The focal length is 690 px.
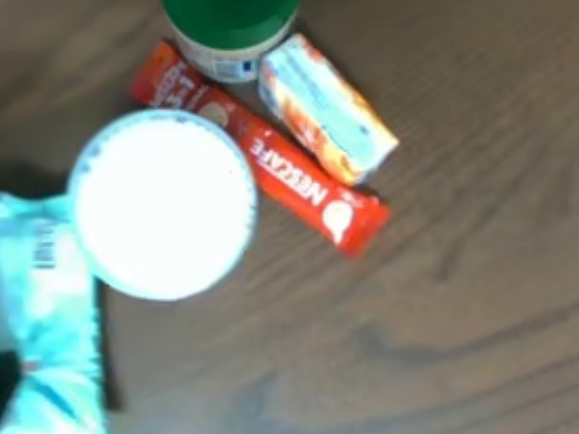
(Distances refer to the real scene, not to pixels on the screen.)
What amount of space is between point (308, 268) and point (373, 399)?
7.3 cm

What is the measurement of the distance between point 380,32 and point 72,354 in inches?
9.28

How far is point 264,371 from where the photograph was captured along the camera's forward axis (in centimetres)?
36.1

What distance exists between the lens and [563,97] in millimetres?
381

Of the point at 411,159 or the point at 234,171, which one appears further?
the point at 411,159

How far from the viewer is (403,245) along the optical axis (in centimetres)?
37.0

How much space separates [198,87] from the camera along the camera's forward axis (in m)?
0.37

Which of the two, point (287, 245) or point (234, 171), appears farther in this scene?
point (287, 245)

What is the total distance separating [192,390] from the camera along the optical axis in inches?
14.12

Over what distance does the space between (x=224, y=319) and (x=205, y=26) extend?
0.15 meters

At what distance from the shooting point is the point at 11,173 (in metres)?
0.36

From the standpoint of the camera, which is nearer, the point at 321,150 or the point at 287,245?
the point at 321,150

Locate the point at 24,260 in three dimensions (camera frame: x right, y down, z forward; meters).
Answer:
(-0.127, 0.021, 0.321)

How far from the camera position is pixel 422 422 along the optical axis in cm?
36.2

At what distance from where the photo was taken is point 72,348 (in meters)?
0.33

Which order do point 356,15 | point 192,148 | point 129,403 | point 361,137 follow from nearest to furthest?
point 192,148 < point 361,137 < point 129,403 < point 356,15

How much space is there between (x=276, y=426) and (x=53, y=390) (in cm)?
11.3

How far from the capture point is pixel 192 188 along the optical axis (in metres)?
0.29

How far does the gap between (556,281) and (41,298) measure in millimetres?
262

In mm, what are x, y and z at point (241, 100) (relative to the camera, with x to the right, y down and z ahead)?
(-27, -65, 373)

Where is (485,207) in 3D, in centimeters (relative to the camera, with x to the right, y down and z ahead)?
(10.4, -0.6, 37.4)

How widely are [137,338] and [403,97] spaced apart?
19.3 centimetres

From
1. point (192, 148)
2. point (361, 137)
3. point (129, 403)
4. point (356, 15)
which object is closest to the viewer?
point (192, 148)
